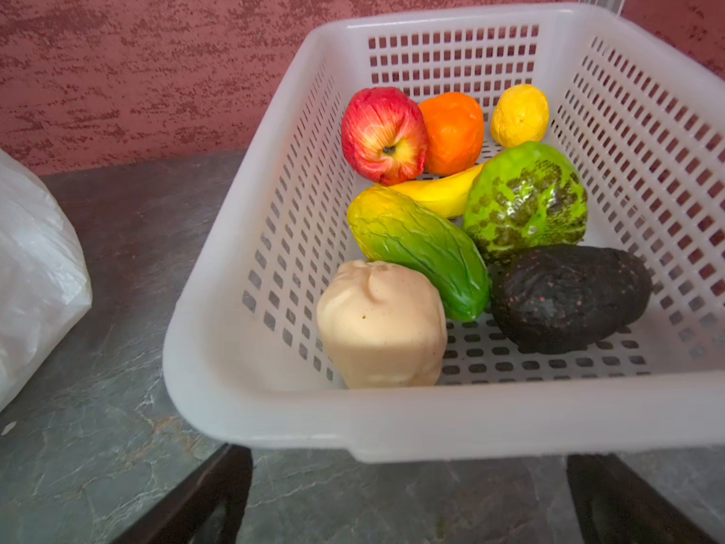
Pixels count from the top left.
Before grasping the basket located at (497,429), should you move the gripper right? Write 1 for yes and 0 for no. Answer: 1
